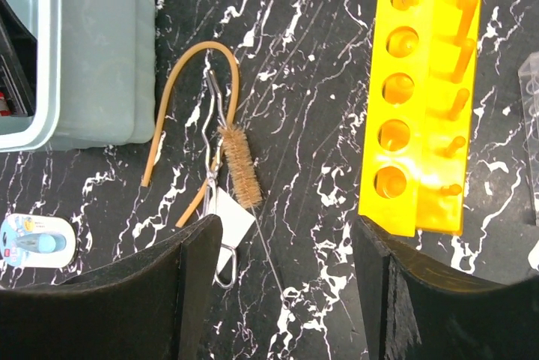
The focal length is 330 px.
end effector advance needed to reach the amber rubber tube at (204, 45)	11.1 in
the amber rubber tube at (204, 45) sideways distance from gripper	left by 4.0 in
